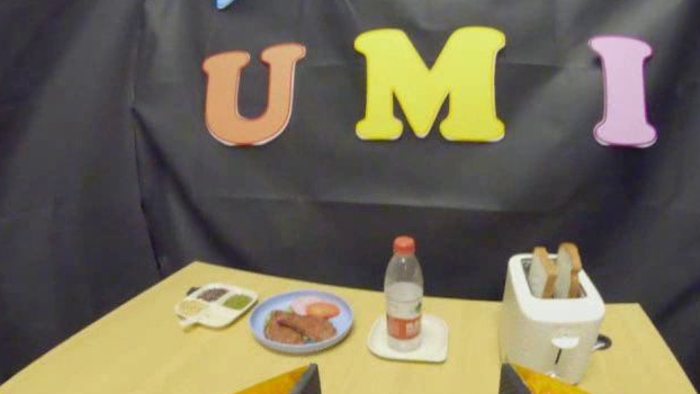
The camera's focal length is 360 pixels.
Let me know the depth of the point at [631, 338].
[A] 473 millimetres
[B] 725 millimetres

[A] 473 millimetres

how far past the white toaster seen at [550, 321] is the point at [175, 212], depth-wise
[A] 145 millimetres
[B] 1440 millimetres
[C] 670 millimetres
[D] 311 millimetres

[C] 670 millimetres

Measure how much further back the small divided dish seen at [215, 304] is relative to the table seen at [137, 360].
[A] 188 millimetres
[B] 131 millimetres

[A] 188 millimetres

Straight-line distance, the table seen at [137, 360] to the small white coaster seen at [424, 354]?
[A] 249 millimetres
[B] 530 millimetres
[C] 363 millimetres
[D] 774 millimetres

[B] 530 millimetres

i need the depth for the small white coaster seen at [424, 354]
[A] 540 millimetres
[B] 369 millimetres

[A] 540 millimetres

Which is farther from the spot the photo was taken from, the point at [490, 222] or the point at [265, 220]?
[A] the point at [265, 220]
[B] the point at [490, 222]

[A] the point at [265, 220]

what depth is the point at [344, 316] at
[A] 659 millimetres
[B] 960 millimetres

[A] 659 millimetres

